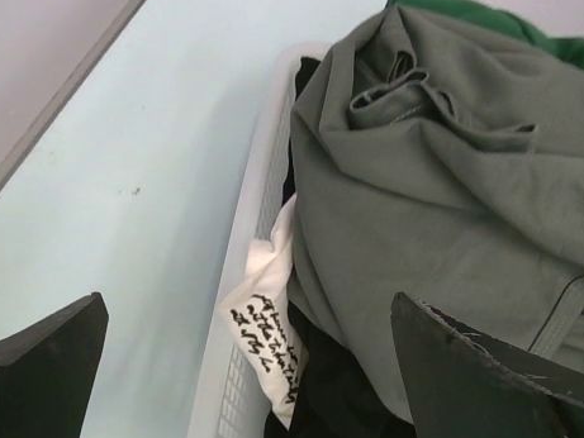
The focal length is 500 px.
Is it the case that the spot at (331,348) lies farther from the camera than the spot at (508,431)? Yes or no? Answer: yes
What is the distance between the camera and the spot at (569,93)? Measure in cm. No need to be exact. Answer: 26 cm
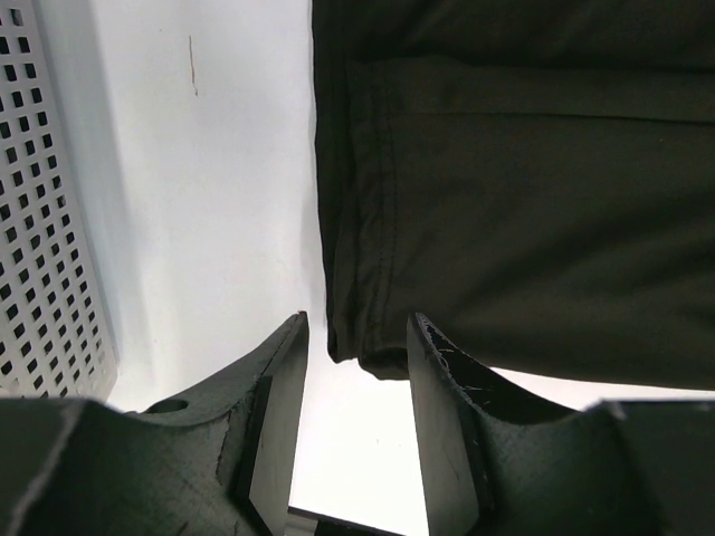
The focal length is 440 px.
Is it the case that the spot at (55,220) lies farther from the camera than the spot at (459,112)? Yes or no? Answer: yes
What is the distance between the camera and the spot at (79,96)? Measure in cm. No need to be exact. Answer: 22 cm
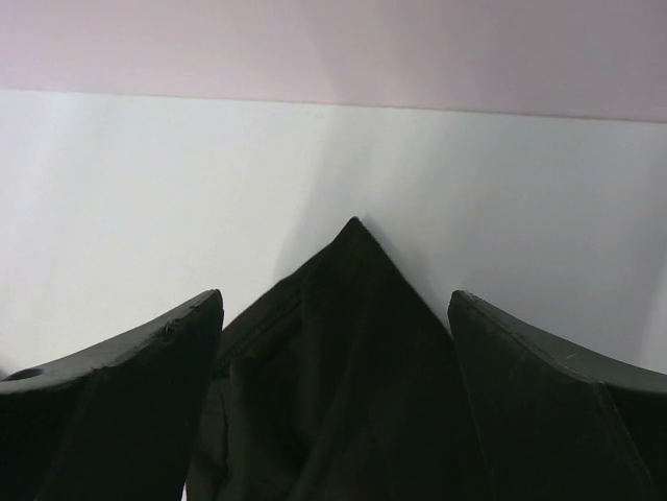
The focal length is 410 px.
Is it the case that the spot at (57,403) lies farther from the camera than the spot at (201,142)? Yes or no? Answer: no
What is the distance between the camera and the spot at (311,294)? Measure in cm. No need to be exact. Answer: 17 cm
